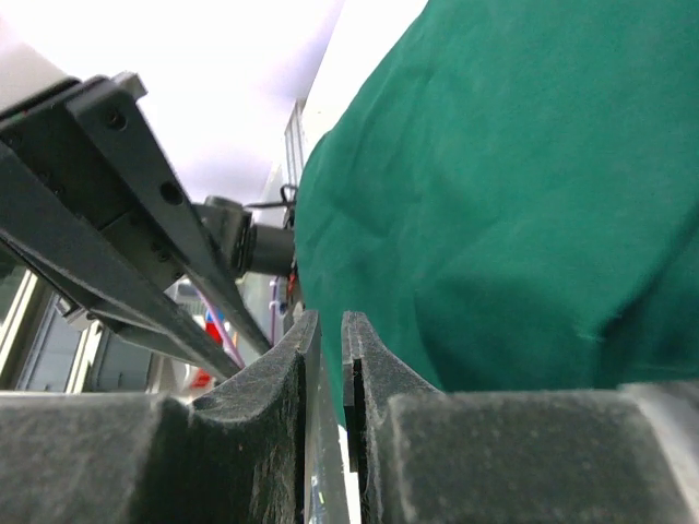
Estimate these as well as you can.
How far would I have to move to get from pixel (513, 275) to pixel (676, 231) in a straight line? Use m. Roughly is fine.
0.05 m.
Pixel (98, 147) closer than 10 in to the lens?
Yep.
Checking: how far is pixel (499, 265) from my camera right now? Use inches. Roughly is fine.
5 in.
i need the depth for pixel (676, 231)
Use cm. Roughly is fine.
9 cm.
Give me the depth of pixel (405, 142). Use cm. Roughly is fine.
21 cm.
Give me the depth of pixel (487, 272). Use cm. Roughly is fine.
14 cm.
